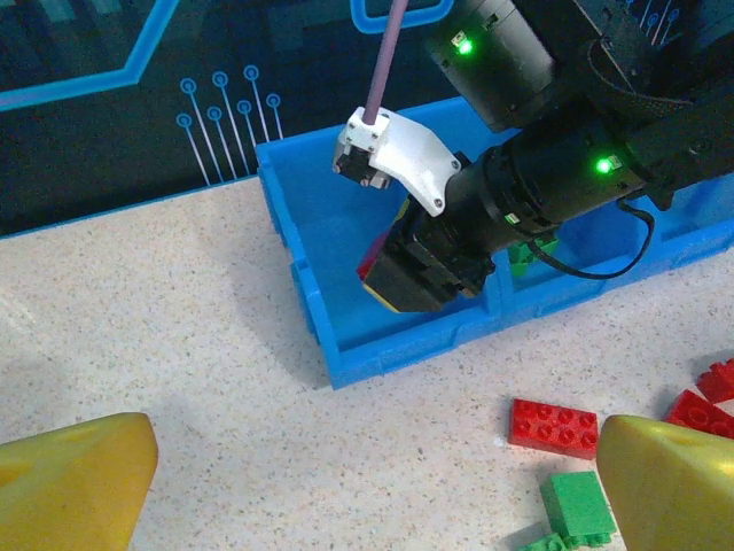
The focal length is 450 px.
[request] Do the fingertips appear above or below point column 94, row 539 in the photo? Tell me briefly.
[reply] In the photo, the fingertips are above point column 94, row 539.
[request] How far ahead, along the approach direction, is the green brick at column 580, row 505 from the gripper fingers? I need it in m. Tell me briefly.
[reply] Around 0.131 metres forward.
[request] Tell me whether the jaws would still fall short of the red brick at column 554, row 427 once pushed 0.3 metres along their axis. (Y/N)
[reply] N
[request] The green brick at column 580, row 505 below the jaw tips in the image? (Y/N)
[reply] Y.
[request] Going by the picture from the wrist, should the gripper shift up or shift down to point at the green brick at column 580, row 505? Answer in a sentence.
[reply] Shift down, then it points at the green brick at column 580, row 505.
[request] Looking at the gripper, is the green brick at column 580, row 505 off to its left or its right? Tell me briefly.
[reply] Hmm, right.
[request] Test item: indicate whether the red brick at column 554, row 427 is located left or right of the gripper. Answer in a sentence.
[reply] I'd say right.
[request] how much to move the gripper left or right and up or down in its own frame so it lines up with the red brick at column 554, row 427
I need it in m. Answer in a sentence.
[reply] To line the gripper up with the red brick at column 554, row 427 in its own frame, it should move 0.142 metres right and 0.191 metres down.
